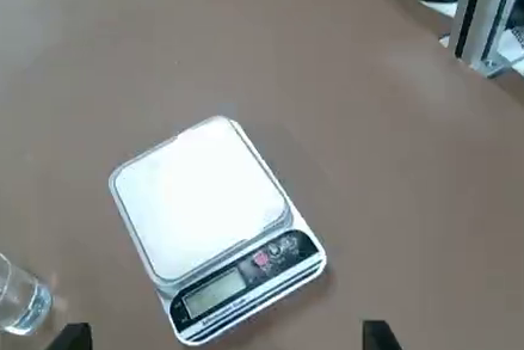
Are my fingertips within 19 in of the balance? yes
